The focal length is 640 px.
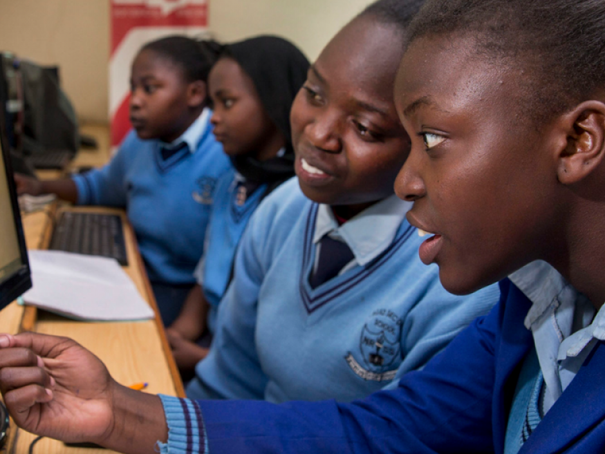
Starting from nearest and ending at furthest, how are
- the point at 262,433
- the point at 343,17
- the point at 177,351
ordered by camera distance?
the point at 262,433
the point at 177,351
the point at 343,17

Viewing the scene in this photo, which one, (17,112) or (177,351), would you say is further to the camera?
(17,112)

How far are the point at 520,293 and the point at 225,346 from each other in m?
0.59

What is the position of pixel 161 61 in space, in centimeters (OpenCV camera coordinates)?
(-43, -50, 191)

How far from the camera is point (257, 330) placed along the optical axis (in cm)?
102

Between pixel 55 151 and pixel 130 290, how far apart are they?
5.56 ft

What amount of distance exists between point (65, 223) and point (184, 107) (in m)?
0.50

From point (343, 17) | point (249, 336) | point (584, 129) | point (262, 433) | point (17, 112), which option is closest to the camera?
point (584, 129)

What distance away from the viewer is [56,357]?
0.66m

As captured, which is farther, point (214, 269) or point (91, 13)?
point (91, 13)

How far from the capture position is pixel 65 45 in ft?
12.6

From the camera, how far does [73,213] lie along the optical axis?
6.08ft

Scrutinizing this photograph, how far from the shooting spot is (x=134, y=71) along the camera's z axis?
6.37 feet

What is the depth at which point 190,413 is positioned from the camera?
71 cm

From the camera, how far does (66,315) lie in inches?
41.7

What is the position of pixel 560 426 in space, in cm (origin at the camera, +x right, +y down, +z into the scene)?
(21, 16, 57)

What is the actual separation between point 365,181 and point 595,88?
1.36ft

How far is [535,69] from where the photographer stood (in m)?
0.53

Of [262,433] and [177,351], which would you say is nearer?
[262,433]

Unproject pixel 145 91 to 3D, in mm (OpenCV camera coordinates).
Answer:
(-482, -413, 1917)

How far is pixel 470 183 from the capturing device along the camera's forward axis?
56 centimetres

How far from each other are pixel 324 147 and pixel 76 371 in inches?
17.9

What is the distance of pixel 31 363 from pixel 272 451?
10.8 inches
